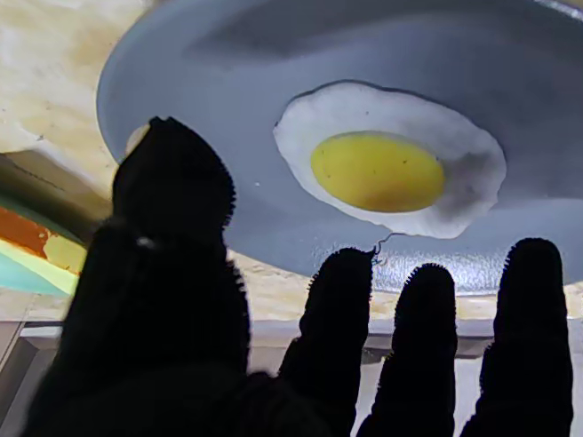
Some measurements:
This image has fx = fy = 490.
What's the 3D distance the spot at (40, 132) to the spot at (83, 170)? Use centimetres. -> 2.8 centimetres
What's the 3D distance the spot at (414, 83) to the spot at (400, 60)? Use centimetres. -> 1.1 centimetres
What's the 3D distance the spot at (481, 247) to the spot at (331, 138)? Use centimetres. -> 8.3 centimetres
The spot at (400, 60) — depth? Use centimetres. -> 12.0 centimetres
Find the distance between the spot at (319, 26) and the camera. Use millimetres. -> 111 millimetres
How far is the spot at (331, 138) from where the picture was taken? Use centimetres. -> 15.5 centimetres
